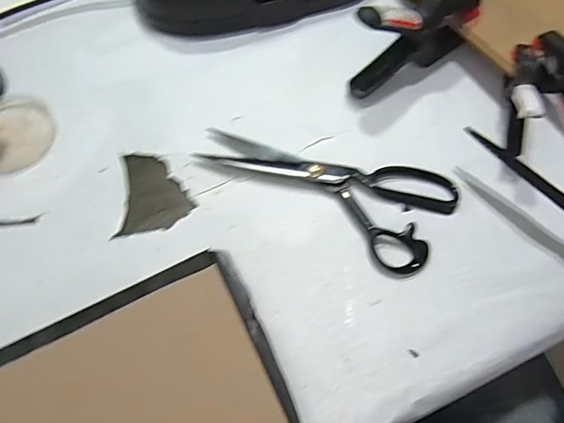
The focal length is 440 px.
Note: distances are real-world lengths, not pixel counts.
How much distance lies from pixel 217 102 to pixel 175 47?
0.096 m

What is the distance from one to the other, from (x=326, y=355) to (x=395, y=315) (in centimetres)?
6.6

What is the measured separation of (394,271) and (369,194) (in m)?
0.078

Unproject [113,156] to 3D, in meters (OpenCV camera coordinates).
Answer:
(-0.163, -0.055, 0.456)

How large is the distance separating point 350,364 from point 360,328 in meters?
0.029

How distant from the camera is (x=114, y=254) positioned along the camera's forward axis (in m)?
0.408

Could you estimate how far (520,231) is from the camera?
15.26 inches

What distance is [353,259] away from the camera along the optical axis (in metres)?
0.386

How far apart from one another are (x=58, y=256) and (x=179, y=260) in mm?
102

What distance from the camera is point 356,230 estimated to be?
0.396 m

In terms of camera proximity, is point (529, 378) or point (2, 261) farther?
point (529, 378)

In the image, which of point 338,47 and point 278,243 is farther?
point 338,47

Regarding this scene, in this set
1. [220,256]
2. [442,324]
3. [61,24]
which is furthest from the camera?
[61,24]

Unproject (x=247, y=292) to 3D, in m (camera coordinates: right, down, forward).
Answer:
(-0.026, 0.068, 0.378)

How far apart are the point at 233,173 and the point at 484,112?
275 millimetres

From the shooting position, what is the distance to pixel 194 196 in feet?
1.413

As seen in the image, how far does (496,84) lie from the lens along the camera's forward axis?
458 mm

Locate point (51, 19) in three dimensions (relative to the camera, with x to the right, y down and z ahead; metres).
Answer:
(-0.267, -0.227, 0.545)

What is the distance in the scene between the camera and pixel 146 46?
0.516 meters

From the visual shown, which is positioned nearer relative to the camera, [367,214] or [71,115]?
[367,214]

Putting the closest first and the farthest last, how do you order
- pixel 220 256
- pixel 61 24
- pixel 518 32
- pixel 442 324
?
pixel 442 324
pixel 220 256
pixel 518 32
pixel 61 24

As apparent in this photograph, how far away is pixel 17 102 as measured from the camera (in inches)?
19.23

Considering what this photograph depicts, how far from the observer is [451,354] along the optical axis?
1.142 ft
